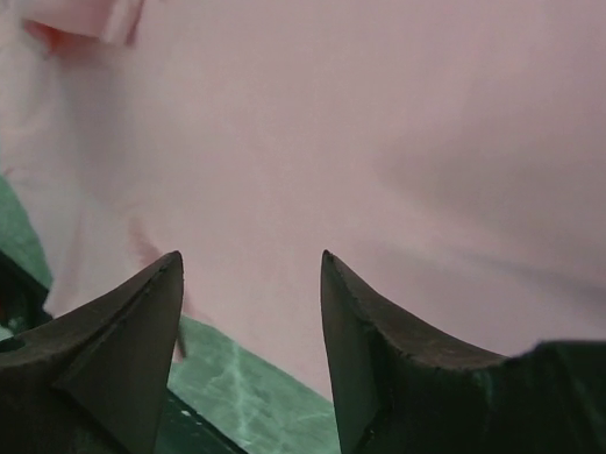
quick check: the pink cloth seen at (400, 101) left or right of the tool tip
right
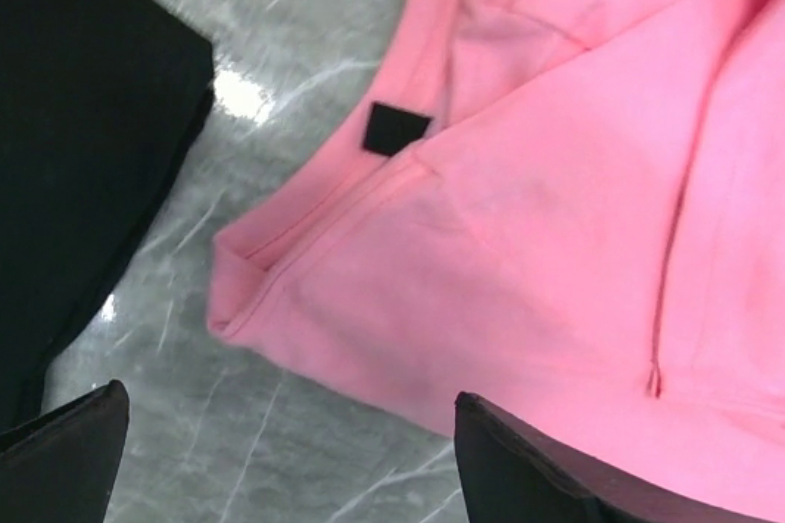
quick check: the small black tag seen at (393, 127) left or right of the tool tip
right
